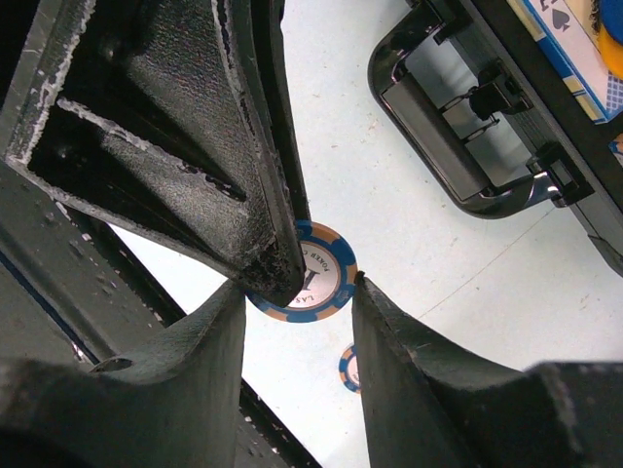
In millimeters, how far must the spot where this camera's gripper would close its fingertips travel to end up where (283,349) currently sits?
175

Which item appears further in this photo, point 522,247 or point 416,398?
point 522,247

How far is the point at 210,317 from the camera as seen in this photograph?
10.0 cm

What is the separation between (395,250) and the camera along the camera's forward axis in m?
0.301

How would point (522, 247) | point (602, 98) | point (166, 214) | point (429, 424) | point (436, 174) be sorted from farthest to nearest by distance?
point (522, 247)
point (436, 174)
point (602, 98)
point (166, 214)
point (429, 424)

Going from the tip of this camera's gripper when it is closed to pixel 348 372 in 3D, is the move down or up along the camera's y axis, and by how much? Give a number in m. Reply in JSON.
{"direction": "down", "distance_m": 0.085}

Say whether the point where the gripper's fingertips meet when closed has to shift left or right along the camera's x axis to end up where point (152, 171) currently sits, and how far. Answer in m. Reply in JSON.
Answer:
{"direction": "left", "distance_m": 0.038}

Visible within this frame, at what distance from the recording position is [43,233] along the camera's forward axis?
11.56 inches

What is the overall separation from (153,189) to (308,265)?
0.176 feet

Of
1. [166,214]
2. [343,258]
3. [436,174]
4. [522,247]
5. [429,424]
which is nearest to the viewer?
[429,424]

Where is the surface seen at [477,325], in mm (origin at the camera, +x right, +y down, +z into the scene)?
(122, 67, 309)

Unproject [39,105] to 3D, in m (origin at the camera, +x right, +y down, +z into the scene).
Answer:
(-0.061, -0.029, 0.091)

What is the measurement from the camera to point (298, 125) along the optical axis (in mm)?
288

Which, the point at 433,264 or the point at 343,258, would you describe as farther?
the point at 433,264

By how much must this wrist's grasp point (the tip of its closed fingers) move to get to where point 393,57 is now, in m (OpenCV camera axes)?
(0.054, -0.126, 0.107)

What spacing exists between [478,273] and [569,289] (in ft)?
0.224

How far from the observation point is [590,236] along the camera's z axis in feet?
0.951

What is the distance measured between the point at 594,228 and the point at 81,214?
0.352m

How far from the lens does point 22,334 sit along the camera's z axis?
0.990ft

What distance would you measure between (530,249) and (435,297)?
0.247 feet

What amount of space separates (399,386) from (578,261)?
290 millimetres

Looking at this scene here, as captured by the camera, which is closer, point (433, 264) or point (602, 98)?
point (602, 98)

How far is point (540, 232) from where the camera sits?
300 millimetres

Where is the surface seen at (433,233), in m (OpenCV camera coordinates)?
(0.086, 0.000, 0.300)

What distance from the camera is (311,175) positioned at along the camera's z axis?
0.961 feet

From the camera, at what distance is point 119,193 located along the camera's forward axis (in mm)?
113

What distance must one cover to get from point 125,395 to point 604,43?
10.75 inches
